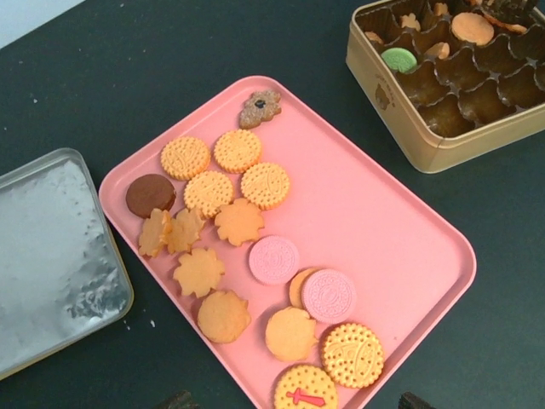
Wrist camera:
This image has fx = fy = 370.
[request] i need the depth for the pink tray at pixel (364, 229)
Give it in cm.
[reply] 33.7 cm
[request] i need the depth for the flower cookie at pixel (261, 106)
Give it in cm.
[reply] 39.0 cm
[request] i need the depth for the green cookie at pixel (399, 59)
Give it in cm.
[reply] 37.0 cm
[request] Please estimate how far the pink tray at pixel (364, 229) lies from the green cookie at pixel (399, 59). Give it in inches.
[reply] 7.0 in
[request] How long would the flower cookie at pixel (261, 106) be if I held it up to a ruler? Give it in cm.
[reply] 4.9 cm
